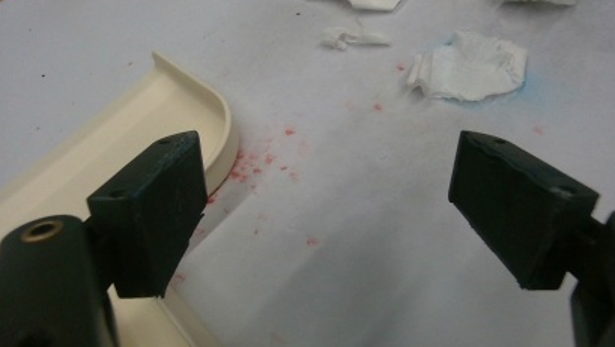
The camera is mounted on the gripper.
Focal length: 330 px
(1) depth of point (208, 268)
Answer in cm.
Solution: About 13.7 centimeters
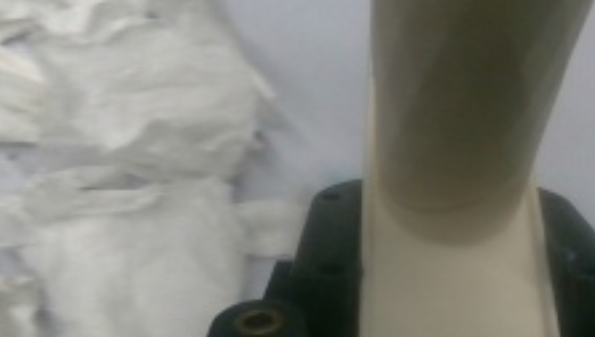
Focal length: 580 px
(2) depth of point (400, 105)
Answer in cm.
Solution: About 8.1 centimeters
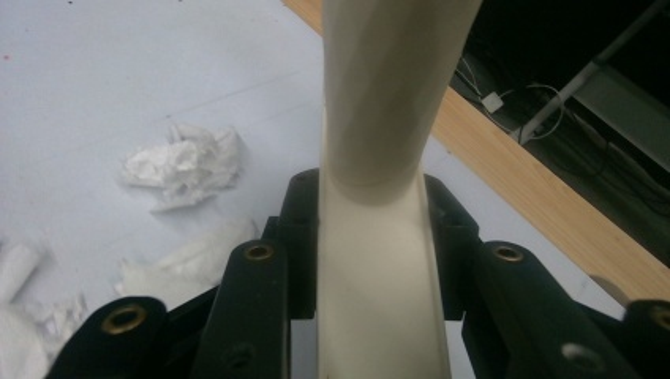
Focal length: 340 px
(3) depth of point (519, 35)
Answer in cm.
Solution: About 139.8 centimeters
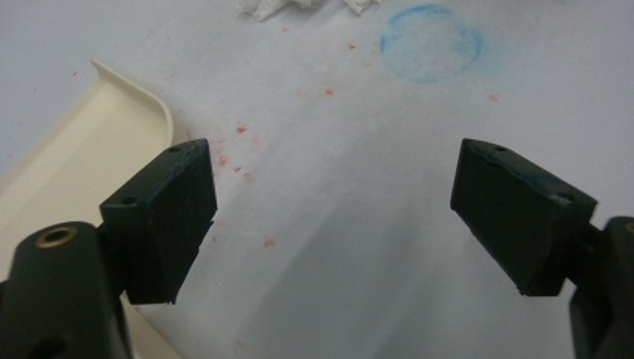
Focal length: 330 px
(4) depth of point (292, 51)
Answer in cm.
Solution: About 17.1 centimeters
